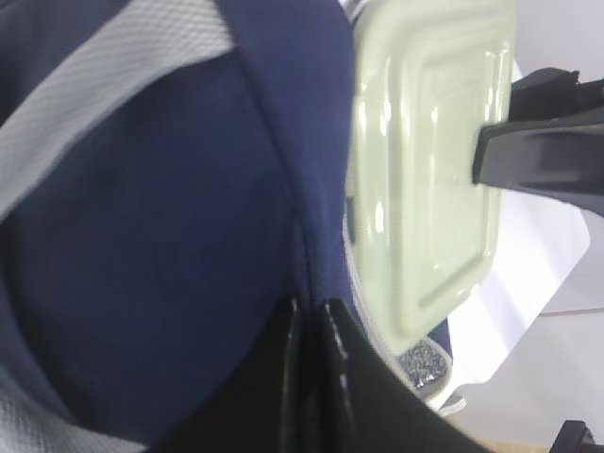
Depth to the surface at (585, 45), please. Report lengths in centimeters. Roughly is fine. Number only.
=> 67
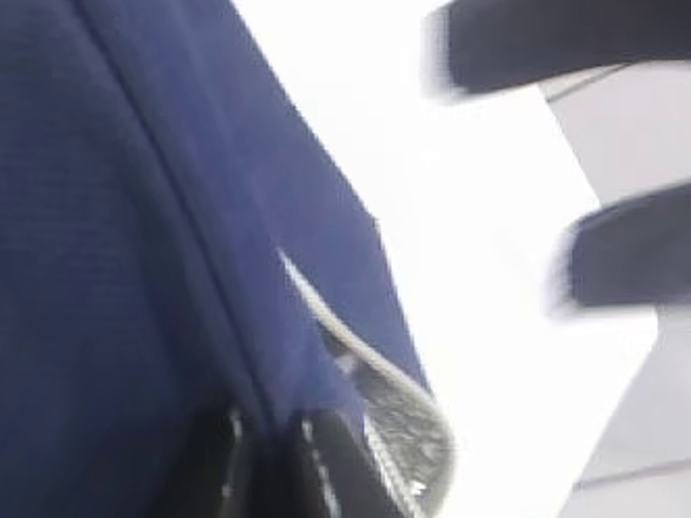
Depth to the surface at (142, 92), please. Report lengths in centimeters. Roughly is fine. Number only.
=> 10
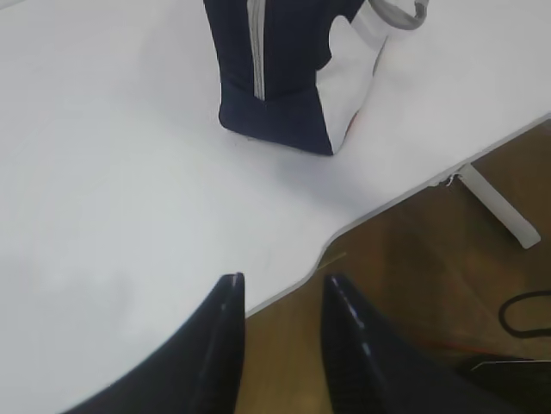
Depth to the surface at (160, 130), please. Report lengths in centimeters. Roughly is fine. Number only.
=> 50
